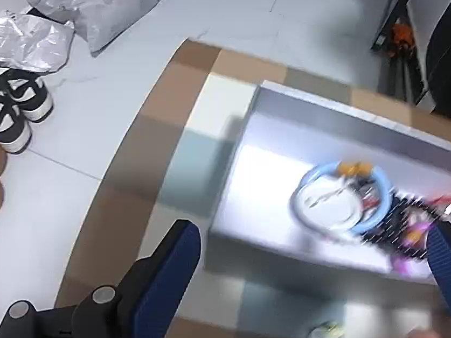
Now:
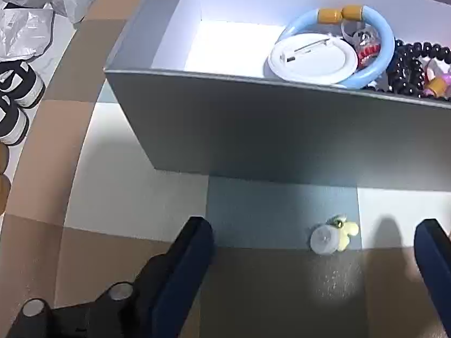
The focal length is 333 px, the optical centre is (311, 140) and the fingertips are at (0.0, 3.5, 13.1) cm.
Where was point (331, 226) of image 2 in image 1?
[325, 328]
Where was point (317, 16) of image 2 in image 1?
[337, 167]
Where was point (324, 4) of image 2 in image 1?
[344, 157]
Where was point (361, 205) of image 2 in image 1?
[347, 315]
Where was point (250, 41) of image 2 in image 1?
[280, 175]
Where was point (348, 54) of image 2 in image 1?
[355, 207]
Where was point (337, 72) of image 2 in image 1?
[345, 221]
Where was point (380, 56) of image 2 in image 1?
[379, 211]
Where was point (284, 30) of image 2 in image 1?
[310, 171]
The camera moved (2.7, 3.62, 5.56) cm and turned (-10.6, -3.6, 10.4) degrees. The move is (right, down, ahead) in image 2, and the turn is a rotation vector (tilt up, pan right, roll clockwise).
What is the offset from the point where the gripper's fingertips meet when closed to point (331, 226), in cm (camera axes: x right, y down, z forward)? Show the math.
Match in image 1: (325, 328)
Lens distortion: too large to triangulate
Estimated depth ≈ 12.5 cm
Right of the camera = (x - centre x) · depth / focal length = (331 - 311) · 12.5 / 333 = 0.8 cm
Down from the camera = (y - centre y) · depth / focal length = (226 - 140) · 12.5 / 333 = 3.2 cm
From the fingertips = (right, down, depth) - fingertips = (0.8, 3.2, 12.5) - (0.0, 3.5, 13.1) = (0.8, -0.3, -0.6) cm
If I closed now, would that point be between the fingertips? yes
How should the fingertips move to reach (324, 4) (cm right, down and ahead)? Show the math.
Match in image 1: (344, 157)
Lens distortion: too large to triangulate
Estimated depth ≈ 16.6 cm
Right of the camera ≈ 0.7 cm
Down from the camera ≈ -7.3 cm
From the fingertips = (right, down, depth) - fingertips = (0.7, -7.3, 16.6) - (0.0, 3.5, 13.1) = (0.7, -10.8, 3.5) cm
If I closed now, would that point be between the fingertips? no
